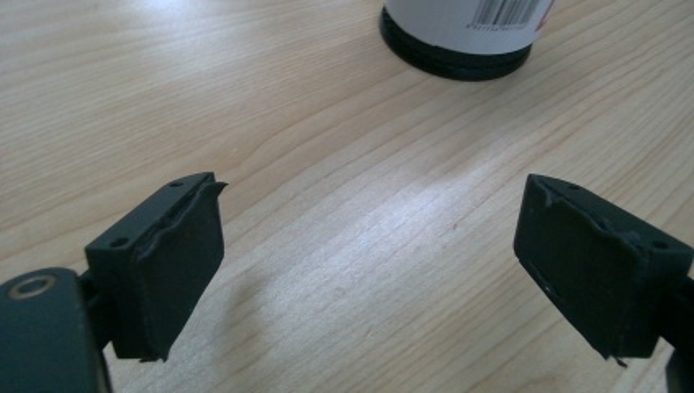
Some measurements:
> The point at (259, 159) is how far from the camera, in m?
0.146m, roughly.
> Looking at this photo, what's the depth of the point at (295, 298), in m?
I'd estimate 0.118m.
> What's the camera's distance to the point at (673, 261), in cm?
It's 6.1cm away.
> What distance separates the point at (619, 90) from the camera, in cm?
Roughly 17.8cm.
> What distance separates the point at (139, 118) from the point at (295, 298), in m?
approx 0.106m
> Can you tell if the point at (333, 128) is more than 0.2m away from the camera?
no
